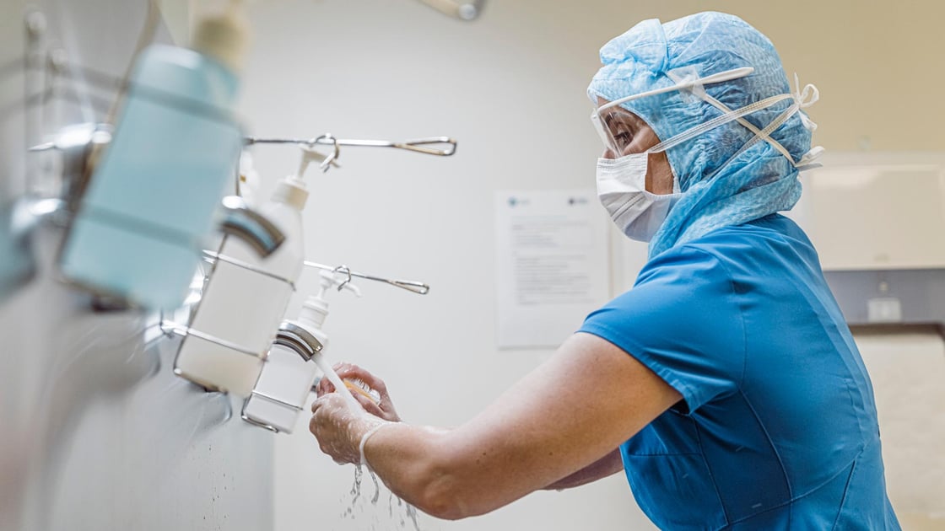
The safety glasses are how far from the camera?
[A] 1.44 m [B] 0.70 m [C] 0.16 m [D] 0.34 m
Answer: [A] 1.44 m
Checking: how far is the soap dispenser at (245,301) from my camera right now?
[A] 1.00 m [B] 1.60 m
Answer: [A] 1.00 m
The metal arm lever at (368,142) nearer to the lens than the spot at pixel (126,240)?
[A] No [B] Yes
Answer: [A] No
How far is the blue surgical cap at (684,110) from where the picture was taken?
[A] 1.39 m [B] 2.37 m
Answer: [A] 1.39 m
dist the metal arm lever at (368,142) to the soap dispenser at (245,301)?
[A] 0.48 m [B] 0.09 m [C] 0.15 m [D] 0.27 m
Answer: [D] 0.27 m
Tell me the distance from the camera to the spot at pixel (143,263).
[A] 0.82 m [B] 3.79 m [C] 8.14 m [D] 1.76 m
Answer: [A] 0.82 m
